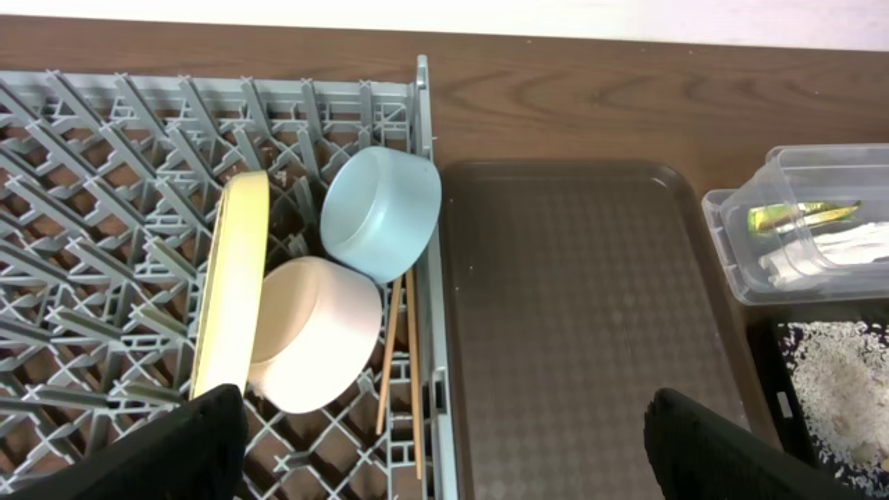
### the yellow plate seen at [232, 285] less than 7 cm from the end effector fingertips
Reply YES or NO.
NO

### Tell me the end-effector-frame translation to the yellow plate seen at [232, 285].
11.1 cm left, 4.6 cm down, 13.0 cm forward

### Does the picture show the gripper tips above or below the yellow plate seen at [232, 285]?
below

